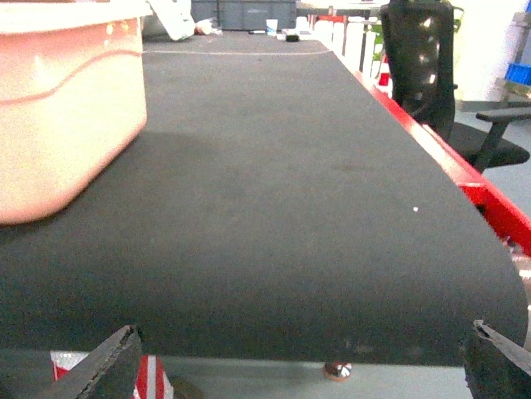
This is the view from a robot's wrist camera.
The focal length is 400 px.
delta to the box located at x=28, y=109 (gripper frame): left by 6.8 inches; up by 0.6 inches; forward by 7.9 inches
